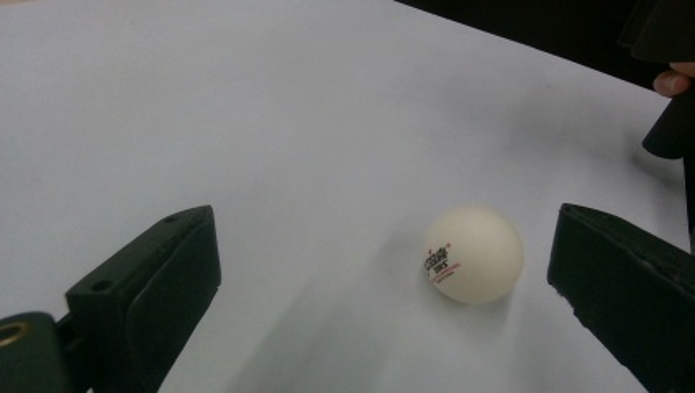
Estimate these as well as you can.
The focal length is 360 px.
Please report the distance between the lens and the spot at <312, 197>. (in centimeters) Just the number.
18.9

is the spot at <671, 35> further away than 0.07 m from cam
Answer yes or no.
Yes

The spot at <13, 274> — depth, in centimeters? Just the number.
13.7

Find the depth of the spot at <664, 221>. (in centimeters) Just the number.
22.1

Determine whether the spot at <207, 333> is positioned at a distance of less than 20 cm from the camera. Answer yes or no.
Yes

